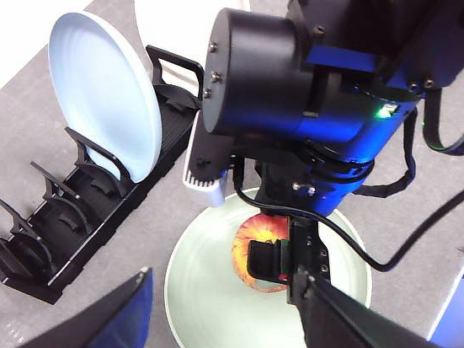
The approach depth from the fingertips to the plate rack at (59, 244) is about 31.7 cm.
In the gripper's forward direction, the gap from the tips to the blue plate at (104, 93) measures 37.2 cm.
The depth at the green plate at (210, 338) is 37.4 cm.
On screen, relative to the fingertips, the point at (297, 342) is lower.
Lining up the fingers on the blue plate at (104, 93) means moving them 14.6 cm to the left and 3.2 cm up.
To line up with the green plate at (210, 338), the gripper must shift left.
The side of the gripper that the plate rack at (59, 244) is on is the left.
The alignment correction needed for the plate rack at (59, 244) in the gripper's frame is 20.6 cm to the left and 14.5 cm down.
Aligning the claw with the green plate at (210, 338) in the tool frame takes 1.3 cm to the left and 18.3 cm down.
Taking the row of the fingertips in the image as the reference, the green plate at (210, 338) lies below it.
